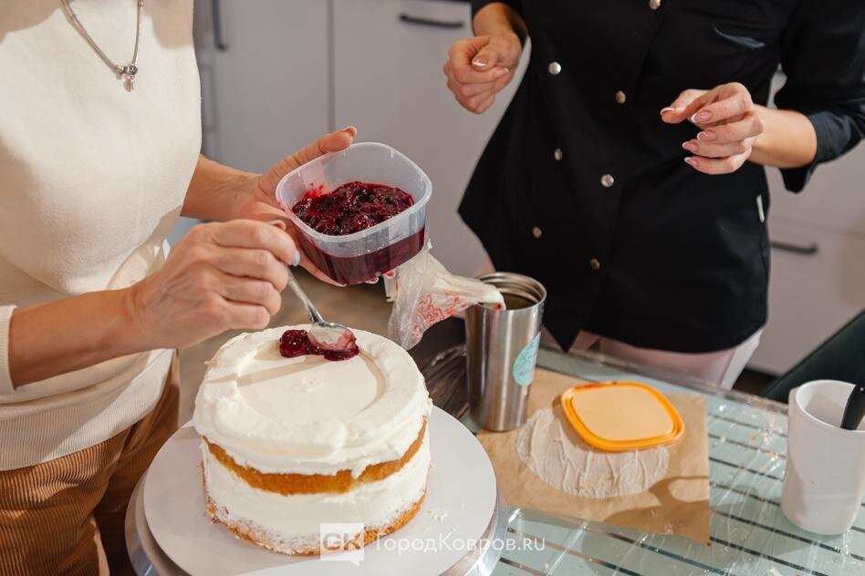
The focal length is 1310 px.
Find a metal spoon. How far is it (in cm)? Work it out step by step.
Pixel: (319, 325)
Opposite edges: (266, 222), (340, 351)
Size in pixels = sqrt((340 - 266)**2 + (351 - 222)**2) = 149 px
Physical size ~ 11.6 cm
Depth = focal length * physical size / size in pixels = 1310 * 11.6 / 149 = 102.0 cm
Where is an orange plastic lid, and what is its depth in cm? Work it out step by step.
Pixel: (621, 416)
Opposite edges: (562, 406), (683, 426)
Size in pixels = sqrt((683 - 562)**2 + (426 - 406)**2) = 123 px
Physical size ~ 11.0 cm
Depth = focal length * physical size / size in pixels = 1310 * 11.0 / 123 = 117.2 cm
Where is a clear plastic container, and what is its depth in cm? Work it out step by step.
Pixel: (368, 241)
Opposite edges: (333, 153), (388, 270)
Size in pixels = sqrt((388 - 333)**2 + (270 - 153)**2) = 129 px
Physical size ~ 10.4 cm
Depth = focal length * physical size / size in pixels = 1310 * 10.4 / 129 = 105.6 cm
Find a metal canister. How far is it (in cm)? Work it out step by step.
Pixel: (504, 352)
Opposite edges: (491, 428), (515, 273)
Size in pixels = sqrt((515 - 491)**2 + (428 - 273)**2) = 157 px
Physical size ~ 13.7 cm
Depth = focal length * physical size / size in pixels = 1310 * 13.7 / 157 = 114.3 cm
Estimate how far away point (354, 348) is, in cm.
103.1
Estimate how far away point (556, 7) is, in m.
1.282
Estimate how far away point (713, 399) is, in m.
1.216
